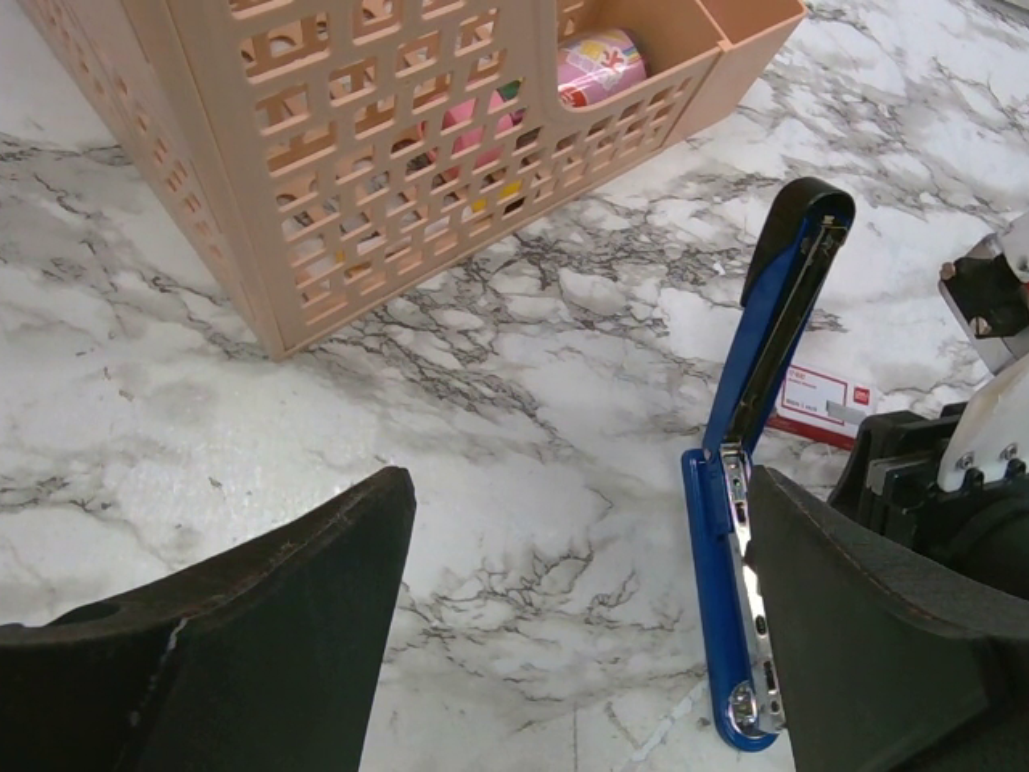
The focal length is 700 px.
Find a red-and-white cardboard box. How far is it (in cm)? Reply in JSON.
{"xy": [825, 402], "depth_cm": 39.9}
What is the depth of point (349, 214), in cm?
25.1
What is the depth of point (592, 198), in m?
0.403
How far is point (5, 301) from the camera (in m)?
0.296
